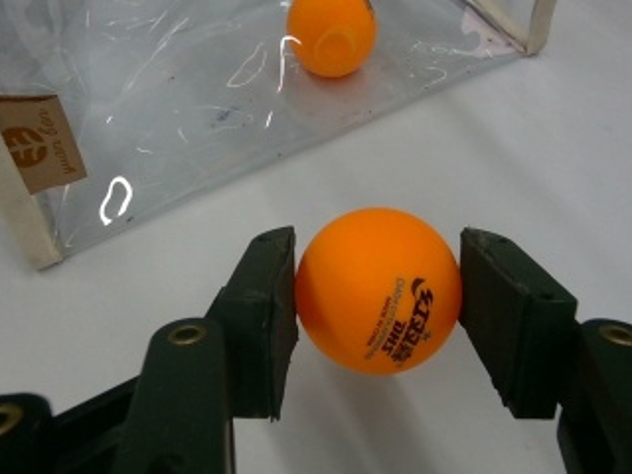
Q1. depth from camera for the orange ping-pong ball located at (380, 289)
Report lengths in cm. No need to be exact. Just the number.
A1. 7

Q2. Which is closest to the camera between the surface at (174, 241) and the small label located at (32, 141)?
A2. small label located at (32, 141)

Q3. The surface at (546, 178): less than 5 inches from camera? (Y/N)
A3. N.

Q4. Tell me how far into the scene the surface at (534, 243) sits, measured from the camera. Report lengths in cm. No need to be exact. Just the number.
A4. 16

